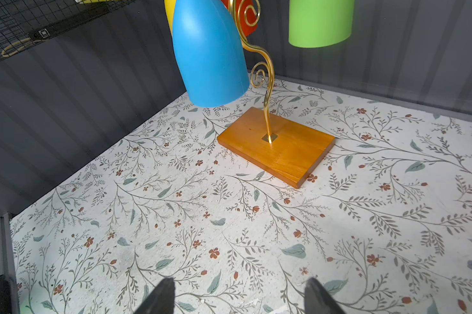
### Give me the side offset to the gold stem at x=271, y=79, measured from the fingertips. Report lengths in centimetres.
right: 5.7

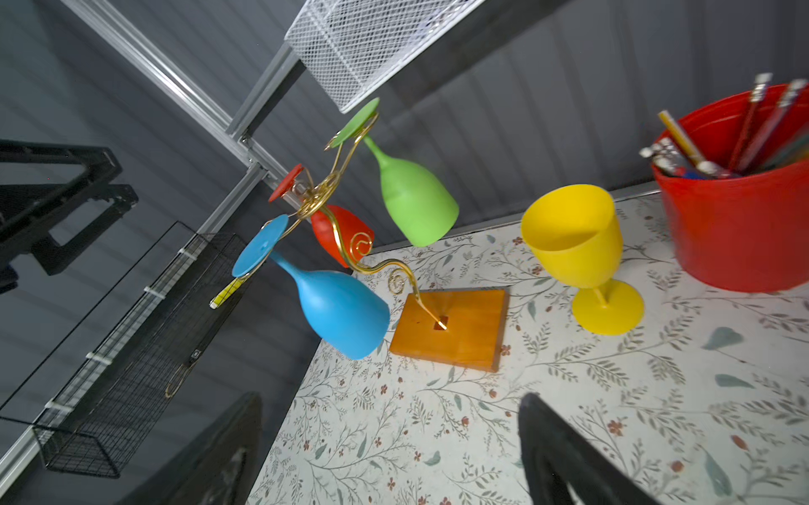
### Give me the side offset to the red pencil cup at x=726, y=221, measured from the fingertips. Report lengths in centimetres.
right: 29.4

